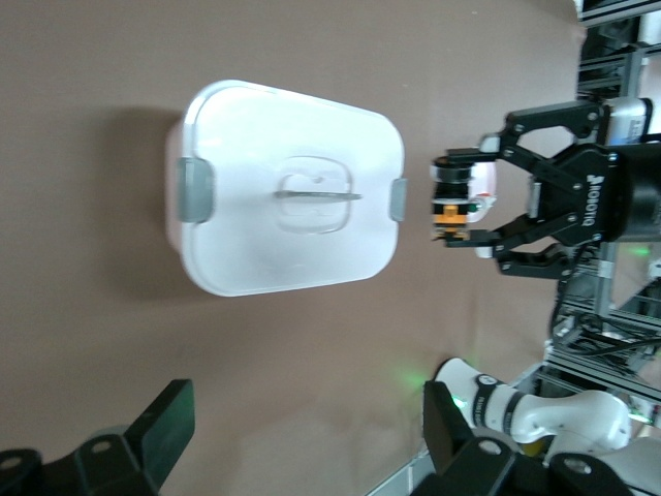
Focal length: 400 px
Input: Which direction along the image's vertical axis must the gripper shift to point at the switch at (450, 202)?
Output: Up
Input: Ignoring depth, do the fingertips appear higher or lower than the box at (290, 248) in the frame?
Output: Lower
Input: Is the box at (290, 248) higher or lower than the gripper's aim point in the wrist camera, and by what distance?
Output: Up 3.8 centimetres
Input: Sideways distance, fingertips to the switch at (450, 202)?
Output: Right 11.2 centimetres
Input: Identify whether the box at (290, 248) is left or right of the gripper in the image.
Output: Left
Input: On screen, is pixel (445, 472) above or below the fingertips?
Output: Below
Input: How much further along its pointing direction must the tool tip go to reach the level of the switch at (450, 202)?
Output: 19.4 centimetres
